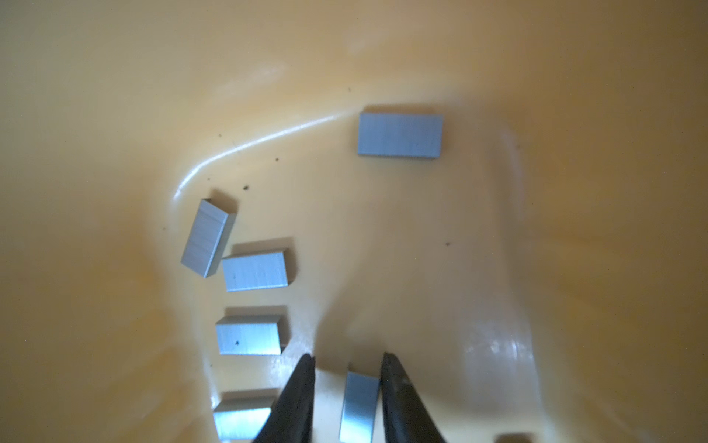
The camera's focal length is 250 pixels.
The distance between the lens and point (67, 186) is 72 millimetres.
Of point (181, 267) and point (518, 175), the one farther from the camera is point (181, 267).
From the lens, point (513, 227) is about 79 millimetres away.
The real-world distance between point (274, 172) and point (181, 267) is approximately 55 millimetres.
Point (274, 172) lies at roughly 93 millimetres from the camera.
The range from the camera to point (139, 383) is 91 millimetres.
